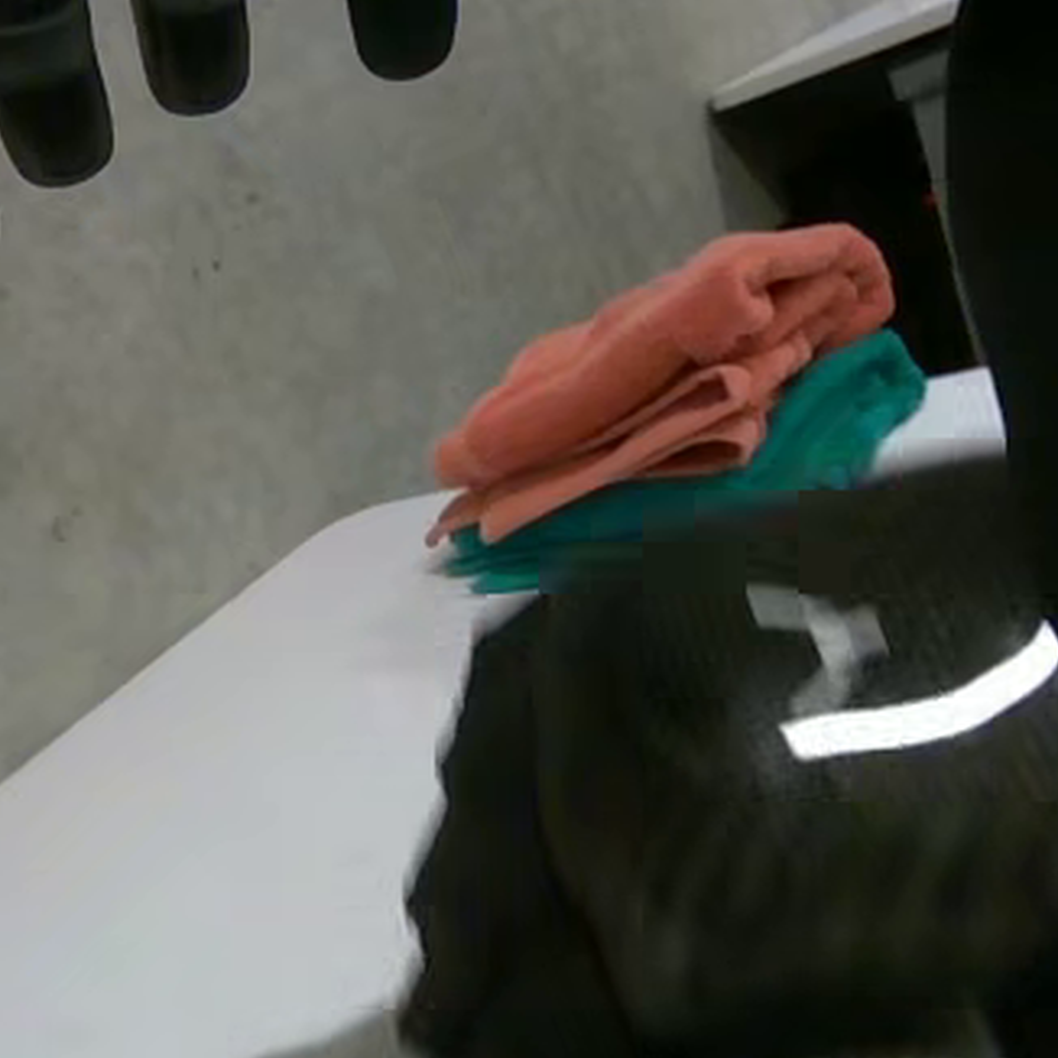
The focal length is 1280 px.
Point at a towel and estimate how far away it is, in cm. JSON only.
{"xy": [653, 387], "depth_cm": 60.1}
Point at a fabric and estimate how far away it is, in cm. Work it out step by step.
Pixel: (835, 413)
Endpoints: (479, 590), (922, 380)
Size in pixels = sqrt((922 - 479)^2 + (590 - 380)^2) = 490 px
Real size ≈ 25.9 cm
Depth = focal length * real size / size in pixels = 1280 * 25.9 / 490 = 67.7 cm
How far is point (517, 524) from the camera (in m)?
0.658
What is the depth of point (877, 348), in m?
0.659
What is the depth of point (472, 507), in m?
0.692
